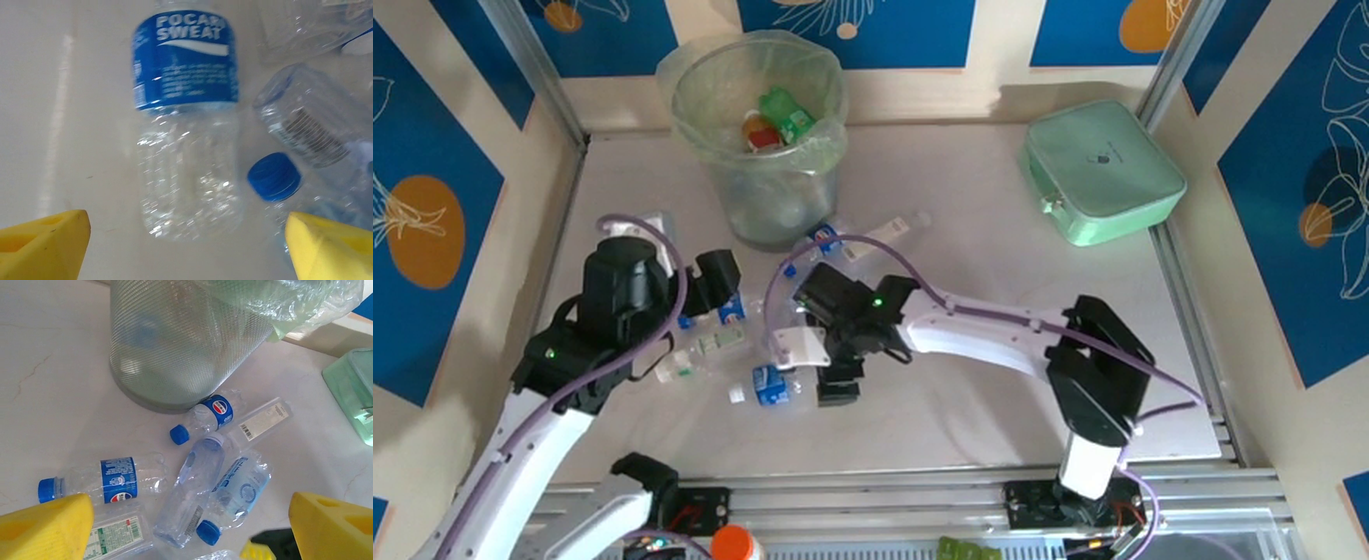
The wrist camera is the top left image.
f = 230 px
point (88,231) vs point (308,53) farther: point (308,53)
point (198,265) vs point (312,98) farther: point (198,265)
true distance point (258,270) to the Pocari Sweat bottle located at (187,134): 12.8 cm
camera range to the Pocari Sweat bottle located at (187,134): 17.2 cm
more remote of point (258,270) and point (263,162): point (258,270)
